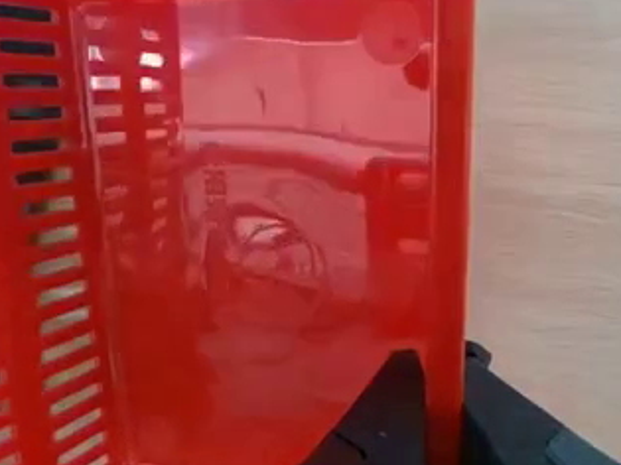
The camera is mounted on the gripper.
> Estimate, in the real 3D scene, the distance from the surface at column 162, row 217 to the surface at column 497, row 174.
My estimate is 0.089 metres.
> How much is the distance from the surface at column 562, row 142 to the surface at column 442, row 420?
Somewhere around 0.081 metres.
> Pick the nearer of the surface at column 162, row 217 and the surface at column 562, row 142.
The closer one is the surface at column 562, row 142.
